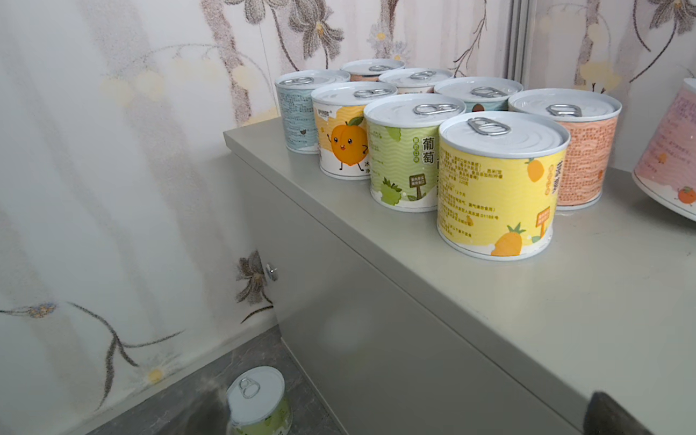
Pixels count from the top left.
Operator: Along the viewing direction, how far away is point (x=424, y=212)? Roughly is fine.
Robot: about 0.25 m
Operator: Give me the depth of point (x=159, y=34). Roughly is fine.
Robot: about 0.49 m
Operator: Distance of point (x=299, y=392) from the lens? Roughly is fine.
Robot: about 0.56 m
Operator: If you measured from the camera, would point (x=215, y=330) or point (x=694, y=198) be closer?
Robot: point (x=694, y=198)
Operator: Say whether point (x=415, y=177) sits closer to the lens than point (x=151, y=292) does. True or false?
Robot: true
